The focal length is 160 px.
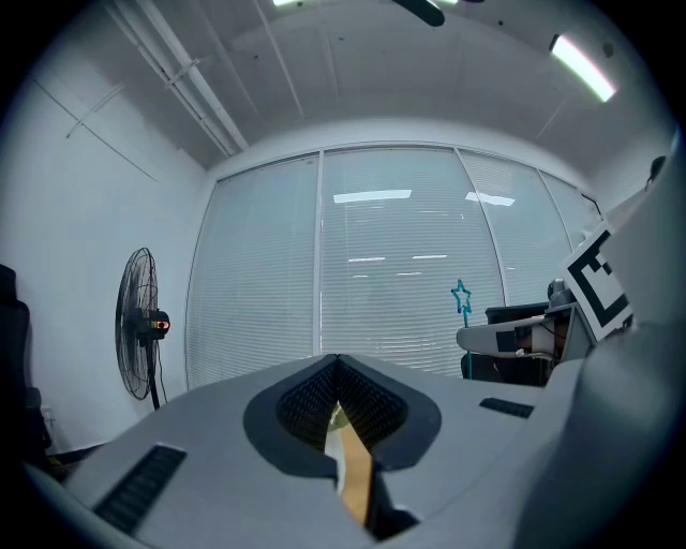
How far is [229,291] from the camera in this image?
0.964 metres

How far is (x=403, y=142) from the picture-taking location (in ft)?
3.439

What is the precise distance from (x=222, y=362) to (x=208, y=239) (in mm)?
967

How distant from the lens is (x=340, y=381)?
102 mm

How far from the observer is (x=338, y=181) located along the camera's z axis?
3.412 ft

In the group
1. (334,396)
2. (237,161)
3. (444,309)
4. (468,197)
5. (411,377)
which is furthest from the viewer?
(237,161)

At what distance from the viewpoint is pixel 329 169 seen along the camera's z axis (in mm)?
1079

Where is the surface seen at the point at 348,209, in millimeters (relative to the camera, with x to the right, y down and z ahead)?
(38, -408, 975)

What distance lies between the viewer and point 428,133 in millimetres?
1060

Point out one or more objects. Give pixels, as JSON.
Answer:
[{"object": "star", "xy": [460, 295]}]

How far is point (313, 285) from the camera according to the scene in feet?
2.918

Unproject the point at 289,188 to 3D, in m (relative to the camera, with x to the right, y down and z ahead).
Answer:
(-0.391, -0.640, 1.085)

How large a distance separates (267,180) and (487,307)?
1.774m

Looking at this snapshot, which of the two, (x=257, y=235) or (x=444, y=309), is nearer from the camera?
(x=444, y=309)

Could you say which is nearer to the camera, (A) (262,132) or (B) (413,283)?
(B) (413,283)

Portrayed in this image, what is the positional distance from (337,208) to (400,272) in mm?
557

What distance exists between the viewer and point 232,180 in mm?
1229

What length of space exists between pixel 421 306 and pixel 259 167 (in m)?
1.662
